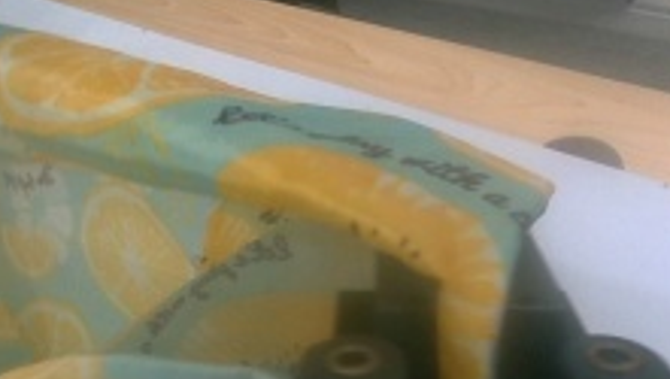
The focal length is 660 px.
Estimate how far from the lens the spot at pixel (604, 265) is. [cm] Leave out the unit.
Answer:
29
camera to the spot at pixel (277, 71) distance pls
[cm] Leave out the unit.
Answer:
44
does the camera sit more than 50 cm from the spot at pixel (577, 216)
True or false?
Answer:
false
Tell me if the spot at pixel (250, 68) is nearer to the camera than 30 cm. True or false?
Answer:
false
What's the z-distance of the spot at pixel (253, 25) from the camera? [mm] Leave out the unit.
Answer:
538
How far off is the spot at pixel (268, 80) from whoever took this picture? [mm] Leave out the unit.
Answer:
431
